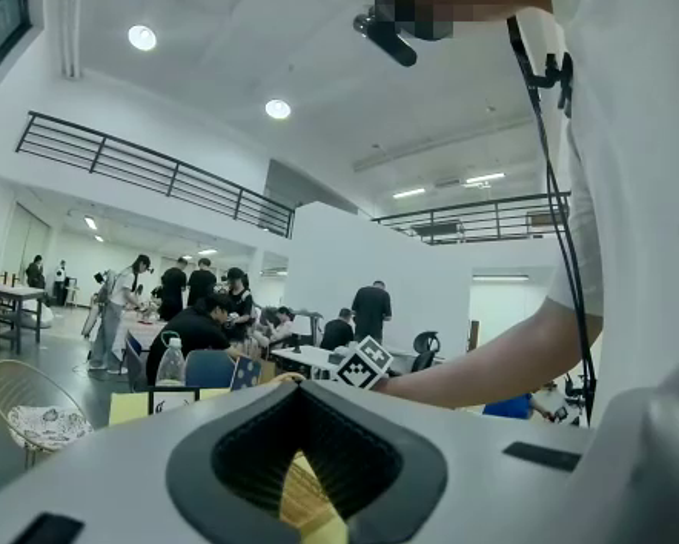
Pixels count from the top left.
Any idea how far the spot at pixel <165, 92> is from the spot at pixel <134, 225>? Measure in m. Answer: 2.821
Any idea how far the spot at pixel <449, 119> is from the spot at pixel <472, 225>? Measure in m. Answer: 2.500
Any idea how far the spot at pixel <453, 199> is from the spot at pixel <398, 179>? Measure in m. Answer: 2.050
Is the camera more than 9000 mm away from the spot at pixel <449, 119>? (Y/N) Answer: N
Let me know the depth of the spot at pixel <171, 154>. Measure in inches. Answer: 136.2
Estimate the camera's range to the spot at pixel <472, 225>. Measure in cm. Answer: 519.1
